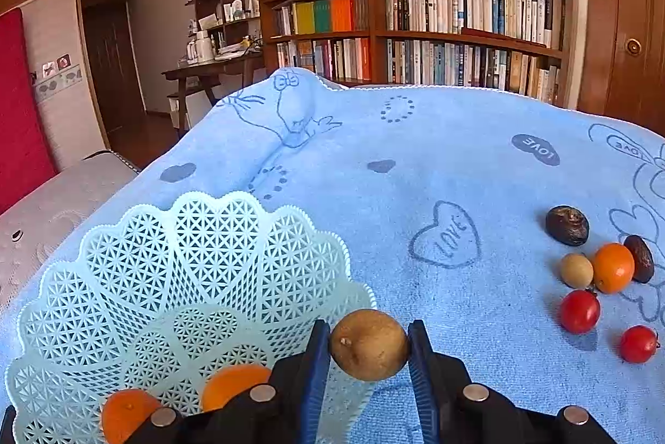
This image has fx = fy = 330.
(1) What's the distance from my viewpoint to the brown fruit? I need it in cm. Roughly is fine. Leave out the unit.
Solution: 10
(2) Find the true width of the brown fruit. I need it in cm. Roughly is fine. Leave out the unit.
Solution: 3
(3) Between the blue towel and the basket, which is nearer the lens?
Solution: basket
